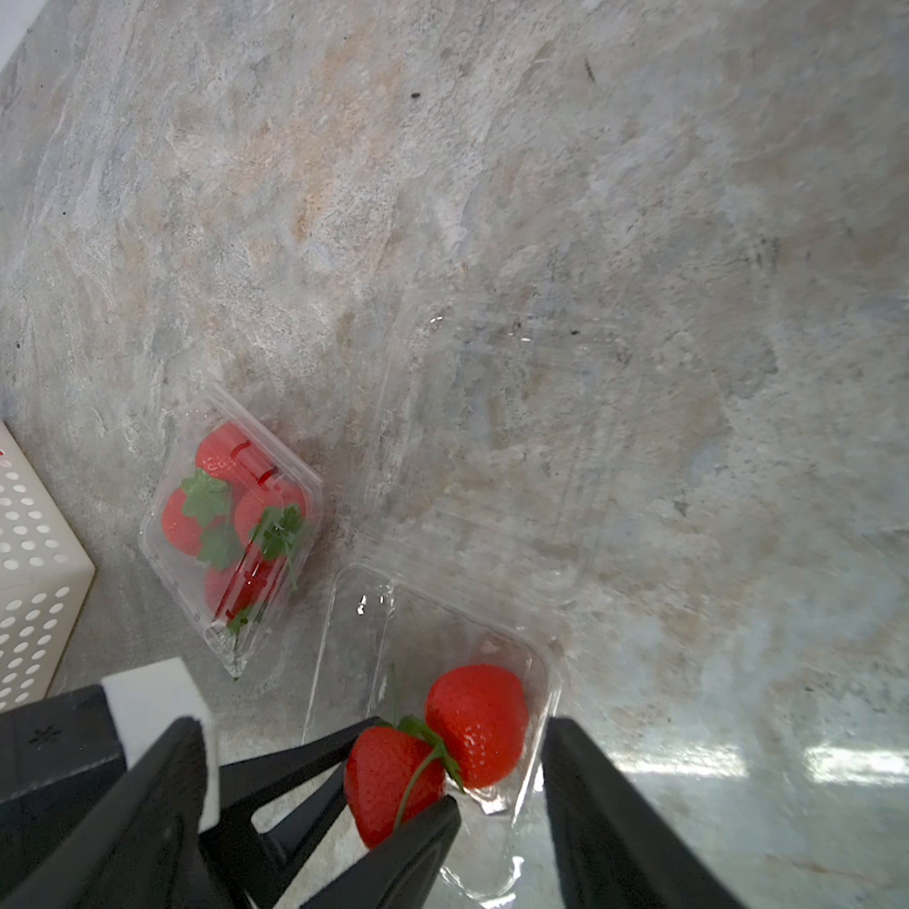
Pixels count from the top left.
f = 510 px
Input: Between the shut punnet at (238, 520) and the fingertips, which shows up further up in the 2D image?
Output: the shut punnet at (238, 520)
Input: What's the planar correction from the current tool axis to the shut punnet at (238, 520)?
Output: left 7.0 cm, down 4.8 cm
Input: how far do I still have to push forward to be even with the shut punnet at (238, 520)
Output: 14.3 cm
